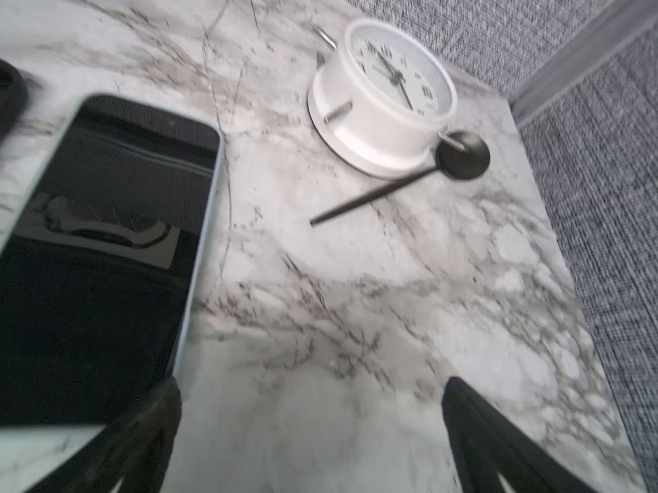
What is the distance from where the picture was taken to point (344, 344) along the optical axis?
162mm

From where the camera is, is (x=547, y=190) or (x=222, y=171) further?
(x=547, y=190)

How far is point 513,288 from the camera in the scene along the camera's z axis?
0.818ft

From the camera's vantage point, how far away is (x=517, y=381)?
207mm

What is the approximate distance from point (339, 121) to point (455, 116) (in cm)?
21.3

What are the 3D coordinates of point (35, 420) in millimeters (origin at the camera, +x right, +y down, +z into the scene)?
(-101, 56, 91)

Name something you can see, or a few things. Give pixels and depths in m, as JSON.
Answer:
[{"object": "phone", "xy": [74, 264], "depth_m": 0.110}, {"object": "black spoon", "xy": [462, 155], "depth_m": 0.270}, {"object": "white alarm clock", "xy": [385, 93], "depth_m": 0.195}]

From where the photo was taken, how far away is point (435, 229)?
9.33 inches

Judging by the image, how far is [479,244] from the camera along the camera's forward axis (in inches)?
10.02

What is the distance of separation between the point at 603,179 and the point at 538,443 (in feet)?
1.037

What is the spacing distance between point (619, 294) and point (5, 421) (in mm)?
468

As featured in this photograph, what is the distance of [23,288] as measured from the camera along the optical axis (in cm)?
10.1

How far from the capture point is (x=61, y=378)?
0.096 meters

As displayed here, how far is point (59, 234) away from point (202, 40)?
183mm

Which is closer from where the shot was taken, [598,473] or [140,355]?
[140,355]

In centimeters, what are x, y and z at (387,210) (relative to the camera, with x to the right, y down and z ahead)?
(4.6, -2.7, 22.1)

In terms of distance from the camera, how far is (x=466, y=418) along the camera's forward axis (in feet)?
0.279

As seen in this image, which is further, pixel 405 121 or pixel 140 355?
pixel 405 121
